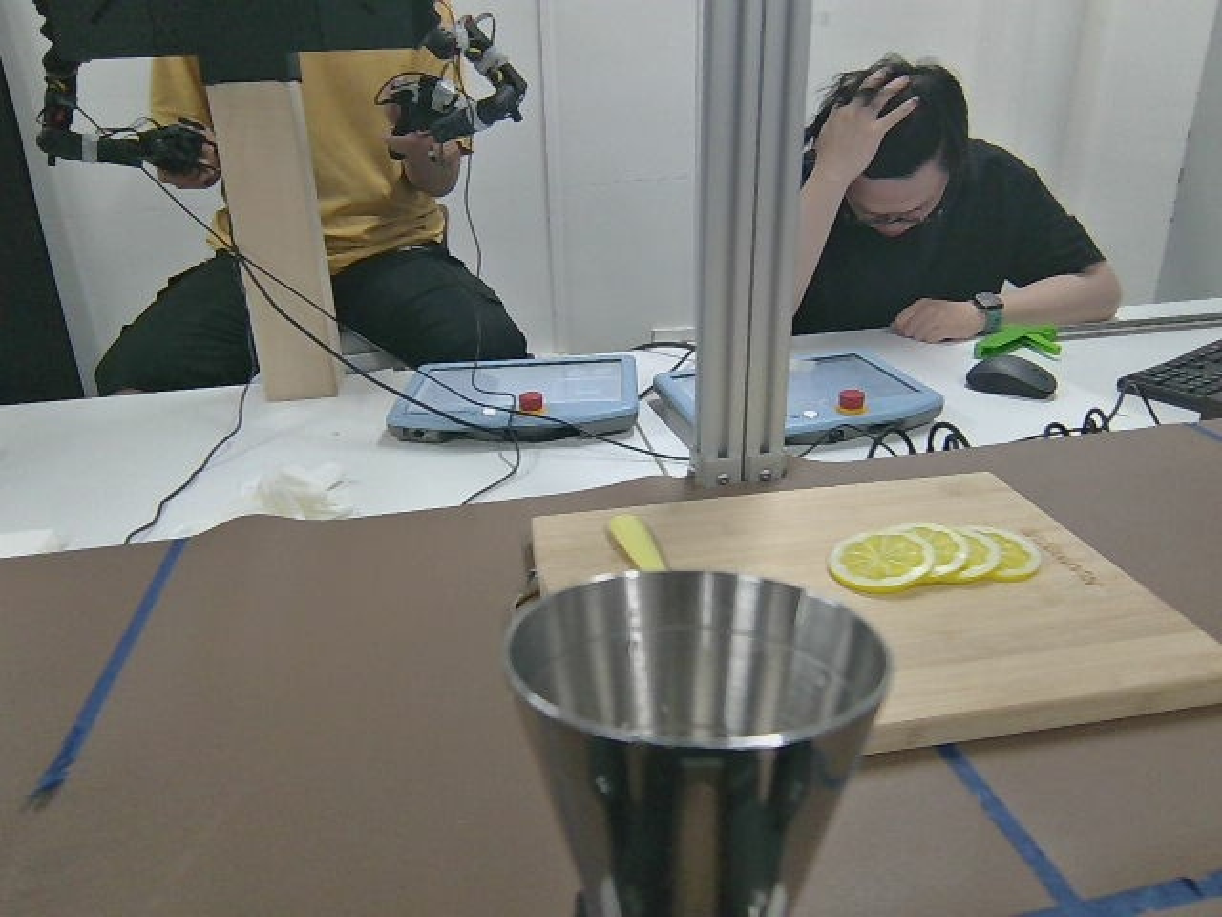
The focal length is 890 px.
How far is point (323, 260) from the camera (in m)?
1.177
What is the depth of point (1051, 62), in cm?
243.5
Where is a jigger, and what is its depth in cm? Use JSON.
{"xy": [697, 707], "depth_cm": 14.5}
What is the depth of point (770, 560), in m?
0.528
